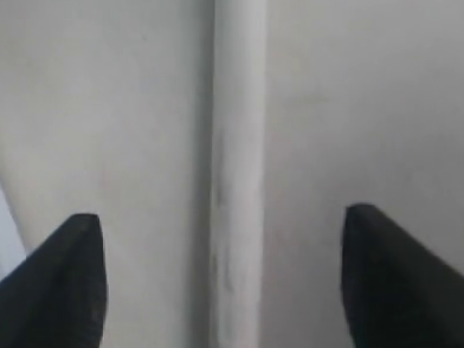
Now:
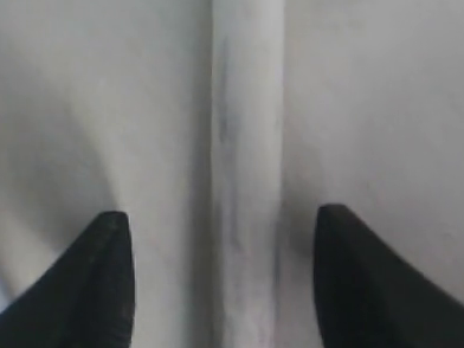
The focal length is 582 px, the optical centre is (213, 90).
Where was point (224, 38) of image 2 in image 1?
[220, 125]
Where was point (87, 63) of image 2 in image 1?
[117, 143]
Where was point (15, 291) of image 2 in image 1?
hidden
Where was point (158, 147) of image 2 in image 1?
[169, 208]
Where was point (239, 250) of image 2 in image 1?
[230, 290]
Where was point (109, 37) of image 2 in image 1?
[135, 123]
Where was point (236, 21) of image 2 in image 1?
[229, 113]
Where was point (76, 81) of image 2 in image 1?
[109, 156]
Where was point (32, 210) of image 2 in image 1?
hidden
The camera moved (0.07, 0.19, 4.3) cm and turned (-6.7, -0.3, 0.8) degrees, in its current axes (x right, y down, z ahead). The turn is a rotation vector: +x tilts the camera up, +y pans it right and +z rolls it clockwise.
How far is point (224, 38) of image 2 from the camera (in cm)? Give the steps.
In image 1: (220, 125)
Lens distortion: small
Corrected for the turn = (220, 125) rotated by (6.7, 0.3, -0.8) degrees = (223, 57)
Shift in y = 57 - 38 = 19 px
Pixels from centre = 57 - 90 = -33 px
Depth = (focal length * move down - pixels from centre * move ahead) / shift = (582 * 0.19 - (-33) * 4.3) / 19 = (110.58 - (-141.9)) / 19 = 252.48 / 19 = 13.3 cm
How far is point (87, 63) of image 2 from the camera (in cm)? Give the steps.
In image 1: (117, 143)
Lens distortion: small
Corrected for the turn = (117, 143) rotated by (6.7, 0.3, -0.8) degrees = (121, 76)
Shift in x = 121 - 87 = 34 px
Pixels from centre = 121 - 213 = -92 px
Depth = (focal length * move right - pixels from centre * move ahead) / shift = (582 * 0.07 - (-92) * 4.3) / 34 = (40.74 - (-395.6)) / 34 = 436.34 / 34 = 12.8 cm
